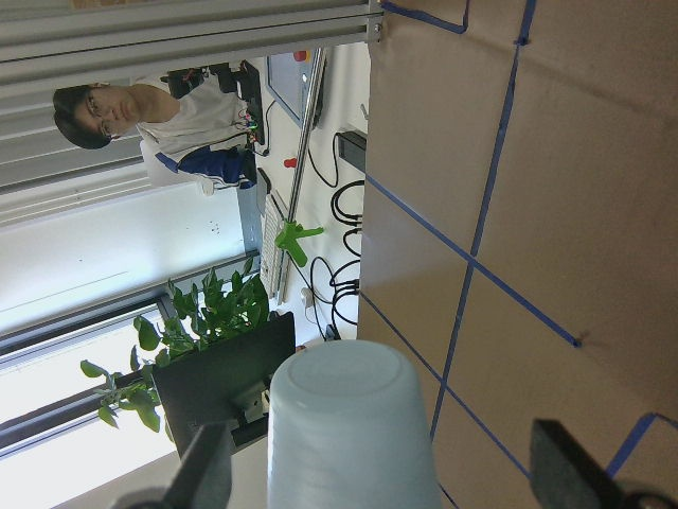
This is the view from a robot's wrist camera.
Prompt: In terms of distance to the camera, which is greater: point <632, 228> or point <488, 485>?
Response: point <488, 485>

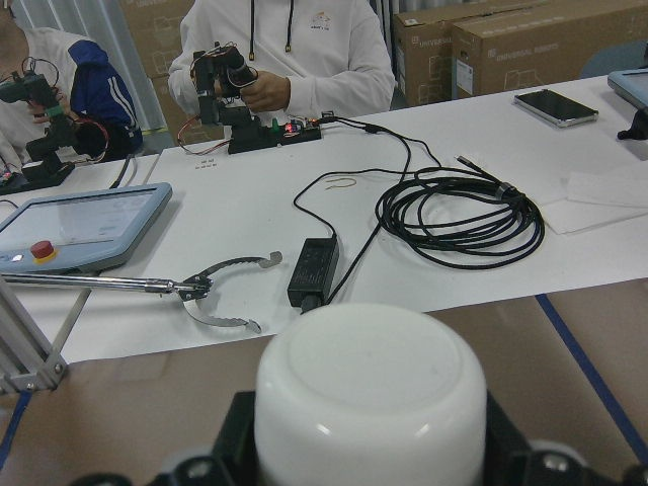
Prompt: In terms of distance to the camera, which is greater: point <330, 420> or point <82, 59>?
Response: point <82, 59>

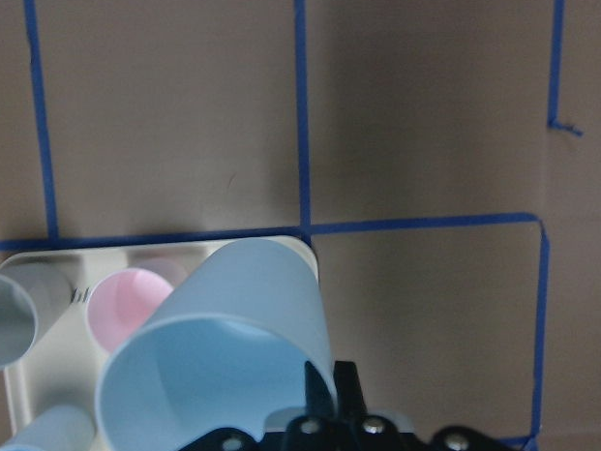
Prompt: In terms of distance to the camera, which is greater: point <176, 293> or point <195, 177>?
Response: point <195, 177>

